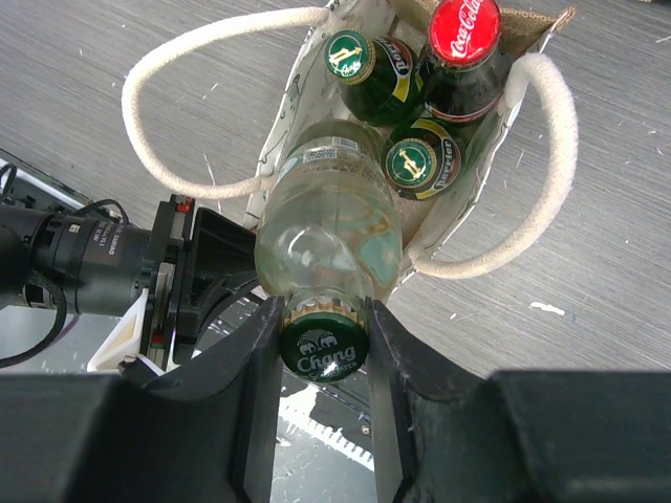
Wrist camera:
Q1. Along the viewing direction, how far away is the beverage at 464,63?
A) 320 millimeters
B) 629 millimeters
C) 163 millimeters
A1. C)

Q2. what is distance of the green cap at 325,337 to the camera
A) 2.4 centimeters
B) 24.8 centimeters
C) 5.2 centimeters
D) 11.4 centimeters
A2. D)

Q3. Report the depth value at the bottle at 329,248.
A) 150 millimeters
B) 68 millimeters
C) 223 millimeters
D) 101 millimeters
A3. A)

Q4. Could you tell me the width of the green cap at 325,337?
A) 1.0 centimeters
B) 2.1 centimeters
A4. B)

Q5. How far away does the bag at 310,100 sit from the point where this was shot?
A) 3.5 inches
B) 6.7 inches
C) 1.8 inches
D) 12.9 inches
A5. D)

